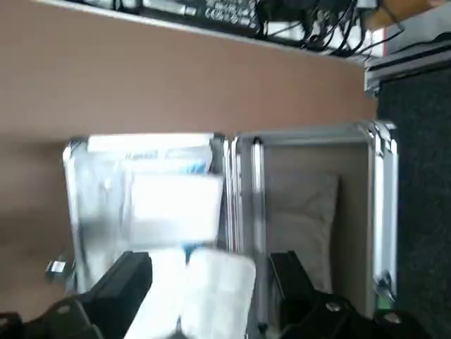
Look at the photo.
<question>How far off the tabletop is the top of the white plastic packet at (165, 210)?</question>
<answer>11.1 cm</answer>
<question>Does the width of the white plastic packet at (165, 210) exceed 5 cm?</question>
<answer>yes</answer>
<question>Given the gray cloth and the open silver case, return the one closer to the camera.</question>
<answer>the open silver case</answer>
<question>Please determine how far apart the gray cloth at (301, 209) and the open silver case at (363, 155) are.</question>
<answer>8.3 cm</answer>
